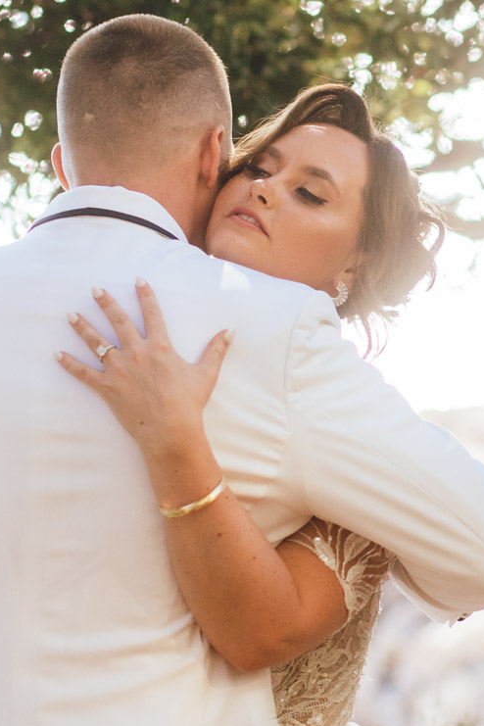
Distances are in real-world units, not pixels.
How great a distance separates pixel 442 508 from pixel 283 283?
0.42 m

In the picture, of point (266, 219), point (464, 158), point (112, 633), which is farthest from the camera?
point (464, 158)

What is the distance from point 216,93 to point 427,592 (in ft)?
2.93

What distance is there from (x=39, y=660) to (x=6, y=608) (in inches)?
3.2

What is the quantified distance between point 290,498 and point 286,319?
10.4 inches

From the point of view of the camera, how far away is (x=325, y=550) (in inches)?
76.7

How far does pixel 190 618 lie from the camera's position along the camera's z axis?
69.5 inches

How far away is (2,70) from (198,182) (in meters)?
2.40

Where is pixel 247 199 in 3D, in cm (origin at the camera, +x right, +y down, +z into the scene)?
(1, -33, 261)

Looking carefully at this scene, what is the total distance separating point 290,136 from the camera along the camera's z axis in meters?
2.75

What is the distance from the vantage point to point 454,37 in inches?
180

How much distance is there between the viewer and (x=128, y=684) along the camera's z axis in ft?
5.54

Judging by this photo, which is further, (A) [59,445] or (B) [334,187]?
(B) [334,187]

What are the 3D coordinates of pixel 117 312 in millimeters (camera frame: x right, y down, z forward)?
(-172, -69, 1794)

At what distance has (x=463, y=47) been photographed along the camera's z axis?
457 centimetres

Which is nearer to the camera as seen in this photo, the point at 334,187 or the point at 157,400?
the point at 157,400

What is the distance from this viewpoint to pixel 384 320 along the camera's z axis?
309 cm

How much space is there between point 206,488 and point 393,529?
1.01 feet

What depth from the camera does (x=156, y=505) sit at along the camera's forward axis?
1.74 meters

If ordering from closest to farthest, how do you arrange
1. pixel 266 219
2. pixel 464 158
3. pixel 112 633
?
1. pixel 112 633
2. pixel 266 219
3. pixel 464 158

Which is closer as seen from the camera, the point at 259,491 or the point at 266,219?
the point at 259,491

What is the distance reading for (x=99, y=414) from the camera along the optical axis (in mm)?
1748

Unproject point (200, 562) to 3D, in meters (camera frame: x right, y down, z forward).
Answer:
(-0.06, 0.27, 1.69)
